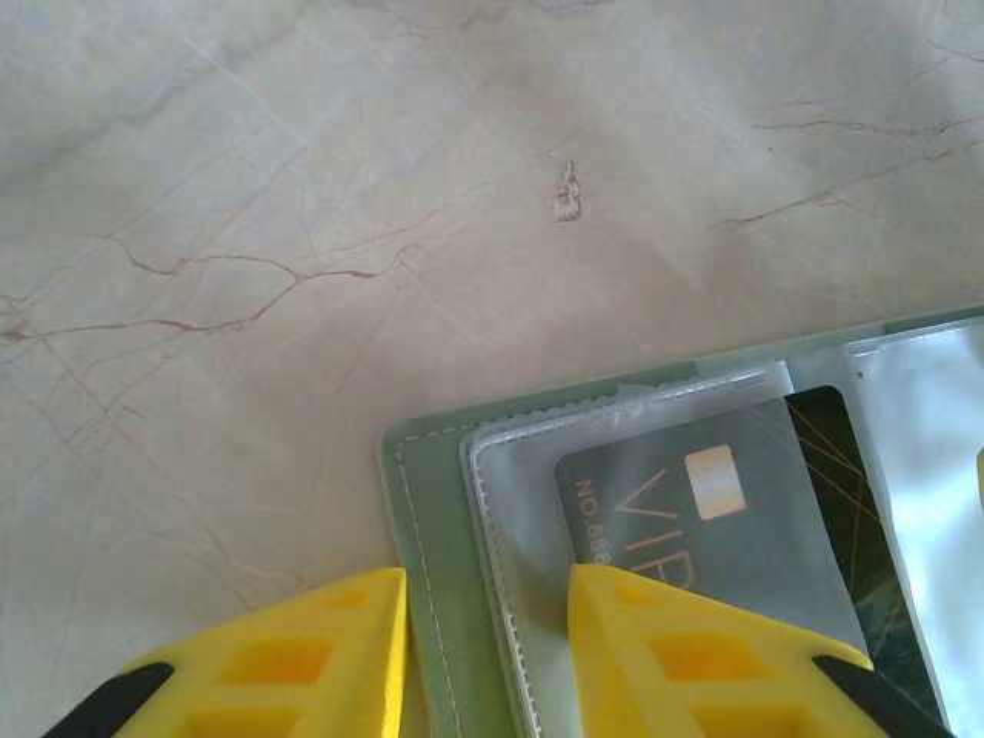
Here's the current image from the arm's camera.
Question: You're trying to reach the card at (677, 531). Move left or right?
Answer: My answer: right.

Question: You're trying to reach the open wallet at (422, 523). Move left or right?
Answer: My answer: left.

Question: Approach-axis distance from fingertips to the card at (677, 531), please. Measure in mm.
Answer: 9 mm ahead.

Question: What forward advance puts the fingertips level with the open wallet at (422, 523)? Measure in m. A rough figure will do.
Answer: 0.01 m.

